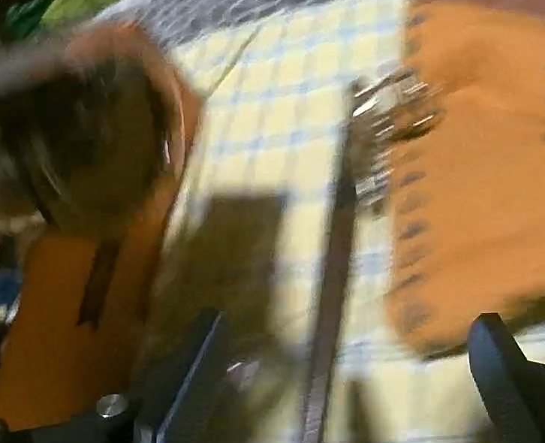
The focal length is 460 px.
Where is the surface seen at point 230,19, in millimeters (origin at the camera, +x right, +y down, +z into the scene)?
(-45, -192, 416)

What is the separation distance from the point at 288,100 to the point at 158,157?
16.0 cm

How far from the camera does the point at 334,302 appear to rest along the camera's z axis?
0.22m

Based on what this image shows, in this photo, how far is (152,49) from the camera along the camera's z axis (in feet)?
0.97

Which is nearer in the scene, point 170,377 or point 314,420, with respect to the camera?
point 170,377

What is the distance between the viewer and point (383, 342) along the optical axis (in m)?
0.20

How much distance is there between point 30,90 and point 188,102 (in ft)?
0.69

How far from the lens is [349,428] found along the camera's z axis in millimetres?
190

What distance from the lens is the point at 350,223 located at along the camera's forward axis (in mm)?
240

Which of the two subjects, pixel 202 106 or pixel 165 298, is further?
pixel 202 106

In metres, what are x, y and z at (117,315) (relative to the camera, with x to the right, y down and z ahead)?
(-0.090, 0.054, 0.252)

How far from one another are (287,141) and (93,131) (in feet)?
0.53

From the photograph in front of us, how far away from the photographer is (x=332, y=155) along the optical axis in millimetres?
272

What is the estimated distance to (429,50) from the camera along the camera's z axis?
9.28 inches

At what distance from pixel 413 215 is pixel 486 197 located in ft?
0.14

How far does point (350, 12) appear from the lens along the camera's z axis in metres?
0.33

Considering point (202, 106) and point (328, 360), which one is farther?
point (202, 106)

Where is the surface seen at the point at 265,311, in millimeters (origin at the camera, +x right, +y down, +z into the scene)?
(-4, 47, 240)

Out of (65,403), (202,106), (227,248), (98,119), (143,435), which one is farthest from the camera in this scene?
(202,106)

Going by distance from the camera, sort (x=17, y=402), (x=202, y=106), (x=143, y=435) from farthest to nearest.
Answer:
(x=202, y=106) > (x=17, y=402) > (x=143, y=435)

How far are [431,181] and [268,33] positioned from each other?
0.736 ft

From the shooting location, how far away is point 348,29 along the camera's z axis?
32.4 cm

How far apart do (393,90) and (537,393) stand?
0.685 feet
